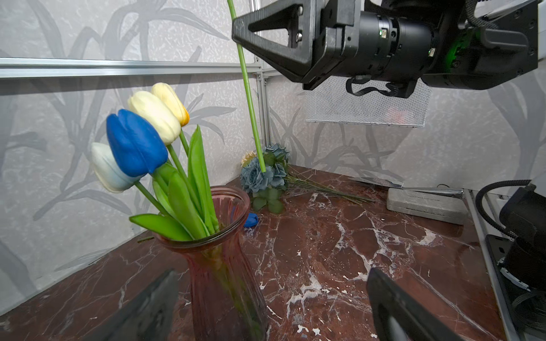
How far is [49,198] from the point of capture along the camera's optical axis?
1.333 ft

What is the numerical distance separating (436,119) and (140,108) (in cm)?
73.5

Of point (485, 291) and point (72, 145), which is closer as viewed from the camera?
point (485, 291)

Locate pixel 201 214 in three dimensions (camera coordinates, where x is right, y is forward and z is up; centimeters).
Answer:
(-7.7, 20.8, -4.6)

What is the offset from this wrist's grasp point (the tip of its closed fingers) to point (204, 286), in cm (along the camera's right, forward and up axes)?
(-7.3, 11.1, -6.8)

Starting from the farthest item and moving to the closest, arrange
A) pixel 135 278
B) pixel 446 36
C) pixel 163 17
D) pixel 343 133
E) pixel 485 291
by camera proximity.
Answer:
1. pixel 343 133
2. pixel 163 17
3. pixel 135 278
4. pixel 485 291
5. pixel 446 36

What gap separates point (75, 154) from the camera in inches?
16.89

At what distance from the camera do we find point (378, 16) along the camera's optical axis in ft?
0.601

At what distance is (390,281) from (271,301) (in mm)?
310

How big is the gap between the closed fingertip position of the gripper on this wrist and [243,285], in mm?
159

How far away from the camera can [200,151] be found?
0.215 meters

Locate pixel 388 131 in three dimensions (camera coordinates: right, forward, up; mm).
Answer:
(401, 655, 122)

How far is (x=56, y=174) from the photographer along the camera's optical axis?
41.0cm

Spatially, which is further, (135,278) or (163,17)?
(163,17)

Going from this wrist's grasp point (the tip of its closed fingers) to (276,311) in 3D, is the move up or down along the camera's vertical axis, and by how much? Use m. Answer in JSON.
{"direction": "down", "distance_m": 0.171}

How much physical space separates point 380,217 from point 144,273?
0.573 metres

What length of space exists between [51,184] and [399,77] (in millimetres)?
653

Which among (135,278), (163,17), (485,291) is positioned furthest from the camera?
(163,17)

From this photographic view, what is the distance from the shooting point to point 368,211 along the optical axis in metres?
0.527

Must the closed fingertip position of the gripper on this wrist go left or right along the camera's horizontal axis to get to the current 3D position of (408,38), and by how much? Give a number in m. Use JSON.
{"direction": "right", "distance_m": 0.134}

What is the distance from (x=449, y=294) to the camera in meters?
0.319

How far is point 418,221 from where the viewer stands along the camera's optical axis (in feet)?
1.568

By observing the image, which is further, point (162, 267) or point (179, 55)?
point (179, 55)

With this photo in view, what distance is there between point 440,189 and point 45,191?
96.5cm

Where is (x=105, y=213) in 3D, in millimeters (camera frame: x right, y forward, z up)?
(-426, 488, -105)

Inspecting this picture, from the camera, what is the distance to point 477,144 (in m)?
0.535

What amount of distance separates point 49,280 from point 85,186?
20.2 cm
